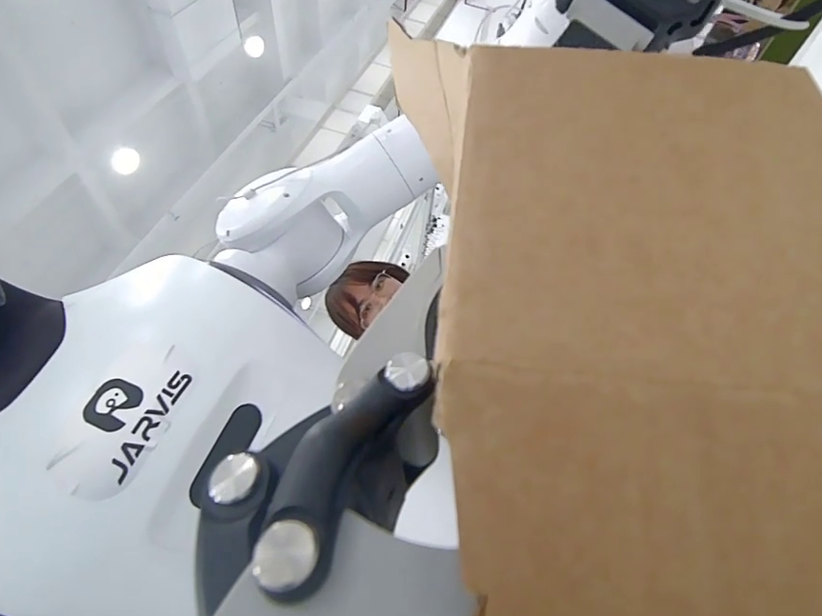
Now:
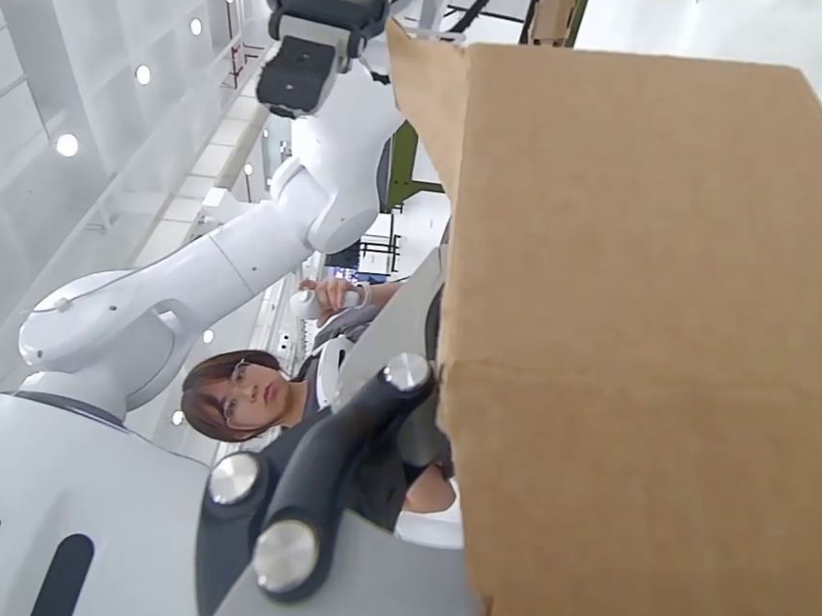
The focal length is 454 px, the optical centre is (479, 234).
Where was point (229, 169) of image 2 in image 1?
[385, 90]
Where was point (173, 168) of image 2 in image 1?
[338, 80]
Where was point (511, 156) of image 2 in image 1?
moved
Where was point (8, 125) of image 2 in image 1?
[210, 20]
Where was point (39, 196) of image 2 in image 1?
[227, 88]
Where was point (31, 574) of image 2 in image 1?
[207, 432]
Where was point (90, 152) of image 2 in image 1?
[273, 56]
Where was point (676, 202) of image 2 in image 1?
moved
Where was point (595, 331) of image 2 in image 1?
moved
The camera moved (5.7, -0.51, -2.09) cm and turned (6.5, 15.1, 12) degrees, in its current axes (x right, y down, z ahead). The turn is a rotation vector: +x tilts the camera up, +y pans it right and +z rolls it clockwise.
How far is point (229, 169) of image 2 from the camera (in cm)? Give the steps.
In image 1: (385, 90)
Lens distortion: small
Without the rotation = (385, 90) rotated by (-6.5, -15.1, -12) degrees = (229, 170)
Shift in y = 170 − 169 = 1 px, too small to triangulate
Depth ≈ 550.1 cm
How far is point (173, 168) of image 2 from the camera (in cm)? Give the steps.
In image 1: (338, 80)
Lens distortion: small
Without the rotation = (338, 80) rotated by (-6.5, -15.1, -12) degrees = (171, 168)
Shift in x = 171 − 173 = -2 px, too small to triangulate
Depth ≈ 541.9 cm
